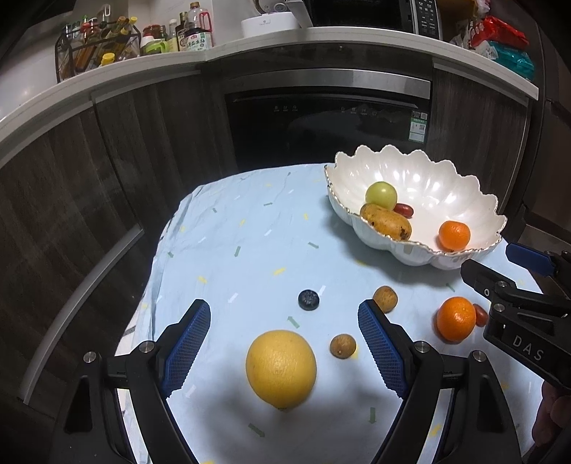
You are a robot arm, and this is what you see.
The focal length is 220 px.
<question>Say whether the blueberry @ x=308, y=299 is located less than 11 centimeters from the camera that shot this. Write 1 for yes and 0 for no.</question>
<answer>0</answer>
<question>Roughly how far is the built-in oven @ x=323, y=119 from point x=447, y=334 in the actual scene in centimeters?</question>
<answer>Between the built-in oven @ x=323, y=119 and point x=447, y=334, the distance is 55.8 centimeters.</answer>
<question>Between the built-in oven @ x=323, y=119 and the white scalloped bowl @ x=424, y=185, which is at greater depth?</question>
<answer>Checking the built-in oven @ x=323, y=119 against the white scalloped bowl @ x=424, y=185, the farther from the camera turns out to be the built-in oven.</answer>
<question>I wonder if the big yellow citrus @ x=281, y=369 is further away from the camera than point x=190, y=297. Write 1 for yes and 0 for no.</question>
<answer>0</answer>
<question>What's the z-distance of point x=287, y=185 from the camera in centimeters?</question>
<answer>The range from the camera to point x=287, y=185 is 40.5 centimeters.</answer>
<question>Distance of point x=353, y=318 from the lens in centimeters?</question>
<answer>The camera is separated from point x=353, y=318 by 20.1 centimeters.</answer>
